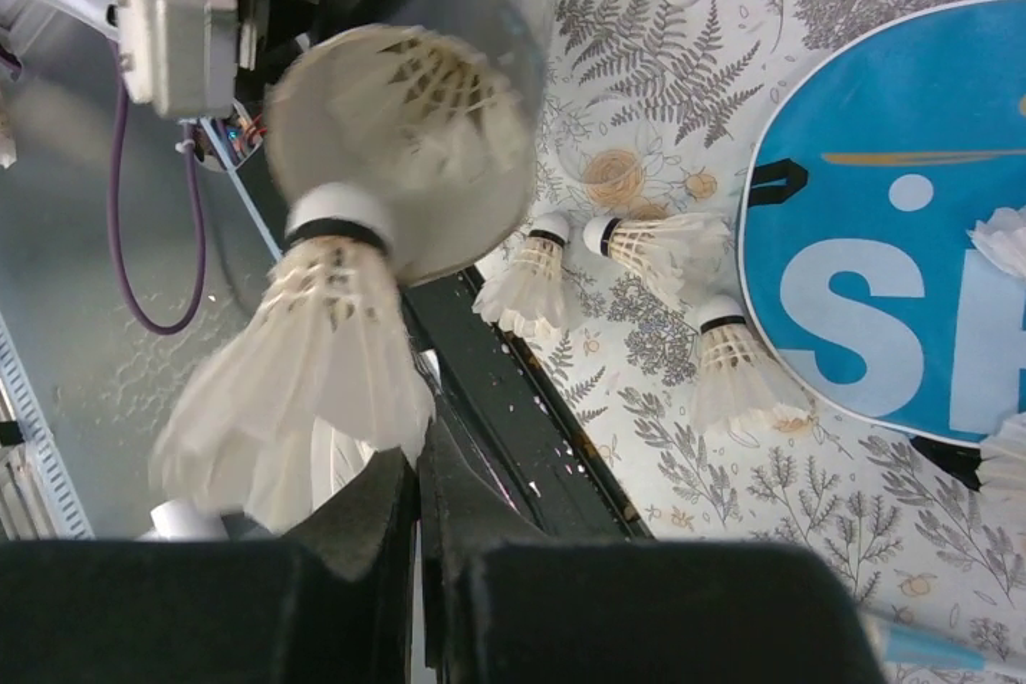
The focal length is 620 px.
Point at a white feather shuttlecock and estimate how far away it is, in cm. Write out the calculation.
Location: (520, 299)
Opposite edges: (511, 330), (566, 221)
Span in the image = sqrt((566 - 511)^2 + (330 - 221)^2) = 122 px
Physical span ≈ 8.5 cm
Distance = focal length * physical span / span in the image = 620 * 8.5 / 122 = 43.2 cm
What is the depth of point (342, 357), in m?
0.129
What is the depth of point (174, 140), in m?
0.586
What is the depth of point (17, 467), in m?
0.670
